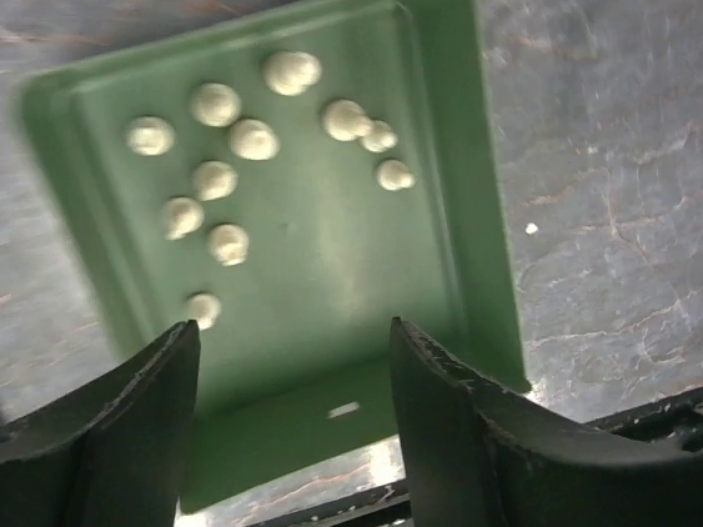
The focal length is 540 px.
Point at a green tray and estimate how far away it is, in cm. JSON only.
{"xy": [324, 267], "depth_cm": 29.5}
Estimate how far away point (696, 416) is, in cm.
39.0
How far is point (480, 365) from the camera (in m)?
0.303
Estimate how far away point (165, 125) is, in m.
0.253
